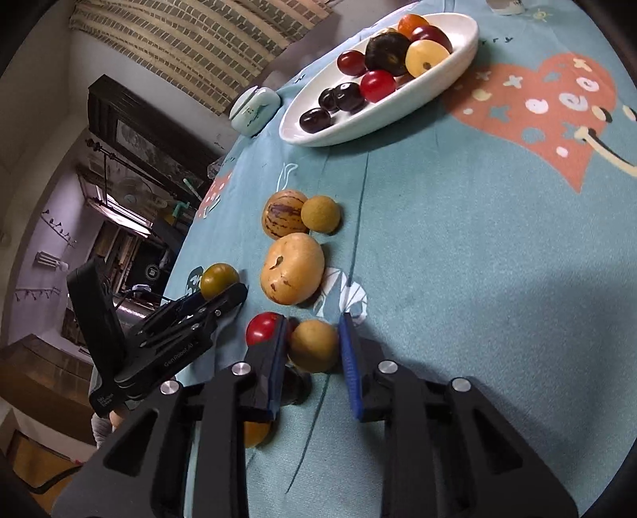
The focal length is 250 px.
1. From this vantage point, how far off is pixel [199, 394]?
Roughly 0.067 meters.
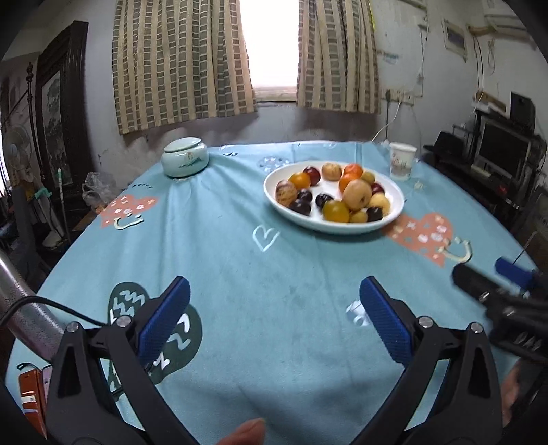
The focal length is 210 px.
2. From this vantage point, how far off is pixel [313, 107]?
Roughly 0.967 meters.
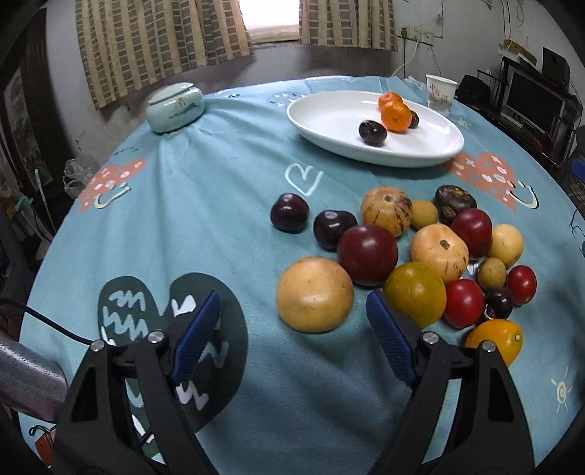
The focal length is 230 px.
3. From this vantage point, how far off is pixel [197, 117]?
Roughly 0.411 meters.
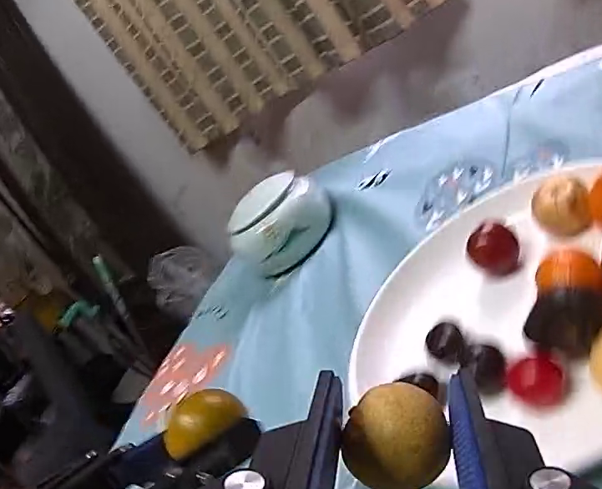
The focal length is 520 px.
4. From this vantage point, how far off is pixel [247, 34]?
Roughly 1.209 meters.
